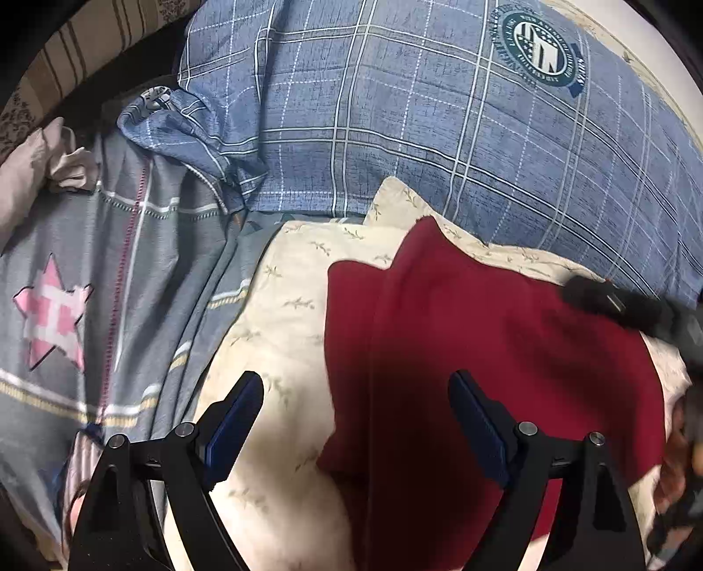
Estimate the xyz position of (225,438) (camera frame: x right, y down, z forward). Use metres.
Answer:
(-0.046, 0.049, 0.080)

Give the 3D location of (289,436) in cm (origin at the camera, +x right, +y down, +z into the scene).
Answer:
(-4.1, 8.7, 15.4)

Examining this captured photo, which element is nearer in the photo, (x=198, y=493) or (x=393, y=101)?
(x=198, y=493)

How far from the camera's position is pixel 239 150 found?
290 millimetres

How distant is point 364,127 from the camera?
0.922 feet

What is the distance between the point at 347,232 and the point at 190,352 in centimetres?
20.9

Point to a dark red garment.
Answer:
(483, 374)

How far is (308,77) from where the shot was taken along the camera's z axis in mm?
262

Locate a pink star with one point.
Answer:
[53, 312]

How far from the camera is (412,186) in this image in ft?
1.021

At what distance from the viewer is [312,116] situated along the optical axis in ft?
0.936

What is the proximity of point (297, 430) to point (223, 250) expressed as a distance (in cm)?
22.1

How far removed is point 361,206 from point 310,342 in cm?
21.5

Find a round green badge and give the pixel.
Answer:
(540, 50)

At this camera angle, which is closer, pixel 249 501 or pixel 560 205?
pixel 249 501

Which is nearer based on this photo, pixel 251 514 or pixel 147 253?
pixel 251 514

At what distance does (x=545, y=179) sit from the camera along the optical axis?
273 mm

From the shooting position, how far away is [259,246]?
271 mm

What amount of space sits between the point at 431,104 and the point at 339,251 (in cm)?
21.7

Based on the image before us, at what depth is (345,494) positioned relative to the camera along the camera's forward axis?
131 mm

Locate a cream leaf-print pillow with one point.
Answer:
(281, 316)
